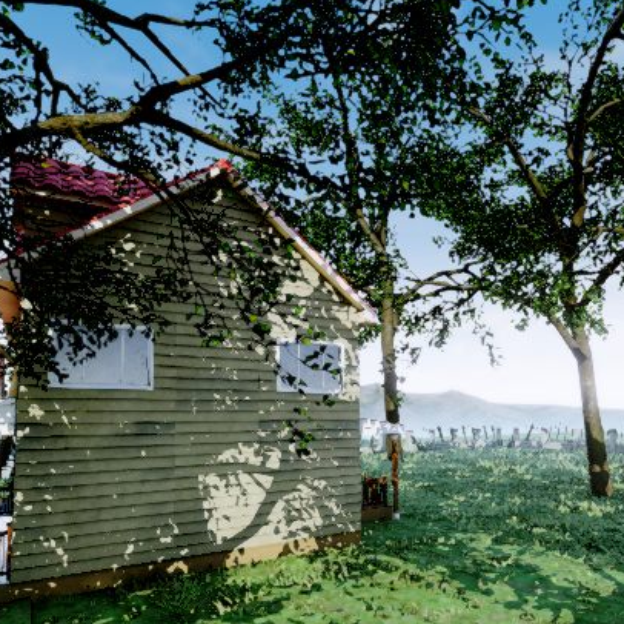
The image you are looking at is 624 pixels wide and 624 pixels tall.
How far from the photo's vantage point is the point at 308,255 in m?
13.3

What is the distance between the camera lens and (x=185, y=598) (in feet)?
29.2

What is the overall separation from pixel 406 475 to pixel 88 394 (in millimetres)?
21456

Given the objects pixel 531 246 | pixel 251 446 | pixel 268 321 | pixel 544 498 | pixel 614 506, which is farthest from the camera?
pixel 531 246

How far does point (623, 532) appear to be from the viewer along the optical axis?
13063mm

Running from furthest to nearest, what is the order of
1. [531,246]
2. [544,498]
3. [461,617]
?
[531,246]
[544,498]
[461,617]

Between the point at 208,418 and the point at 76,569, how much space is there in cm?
399

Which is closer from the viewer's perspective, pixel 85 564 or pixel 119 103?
pixel 85 564

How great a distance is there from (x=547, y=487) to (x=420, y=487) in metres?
5.88

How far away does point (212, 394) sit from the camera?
11539mm

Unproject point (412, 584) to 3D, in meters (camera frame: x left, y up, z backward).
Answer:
(-2.06, -5.58, -9.27)

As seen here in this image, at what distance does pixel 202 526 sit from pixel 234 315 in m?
4.99

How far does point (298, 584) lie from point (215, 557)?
7.65 ft

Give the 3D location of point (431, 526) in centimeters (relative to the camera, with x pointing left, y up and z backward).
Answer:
(-376, -677, -1450)

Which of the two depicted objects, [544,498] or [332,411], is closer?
[332,411]

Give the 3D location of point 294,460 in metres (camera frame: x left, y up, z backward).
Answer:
(0.44, -3.83, -12.17)

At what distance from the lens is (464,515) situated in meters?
15.9

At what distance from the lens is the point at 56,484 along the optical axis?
9644mm

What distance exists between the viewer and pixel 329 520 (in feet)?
40.3

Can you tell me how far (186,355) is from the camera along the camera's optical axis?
11430 mm

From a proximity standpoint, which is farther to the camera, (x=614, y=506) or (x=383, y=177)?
(x=614, y=506)

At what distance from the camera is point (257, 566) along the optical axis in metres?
10.8

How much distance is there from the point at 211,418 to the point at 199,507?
204 cm
